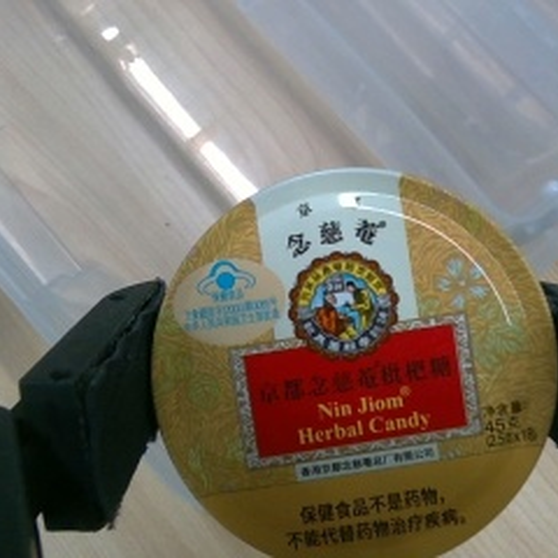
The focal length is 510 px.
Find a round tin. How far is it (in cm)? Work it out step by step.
Pixel: (354, 368)
Endpoints: (154, 362), (554, 362)
Apparent span = 554 - 154 = 400 px
Real span ≈ 6.3 cm
Distance = focal length * real span / apparent span = 510 * 6.3 / 400 = 8.0 cm
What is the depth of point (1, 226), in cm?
25.6
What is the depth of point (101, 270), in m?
0.256
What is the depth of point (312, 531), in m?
0.079
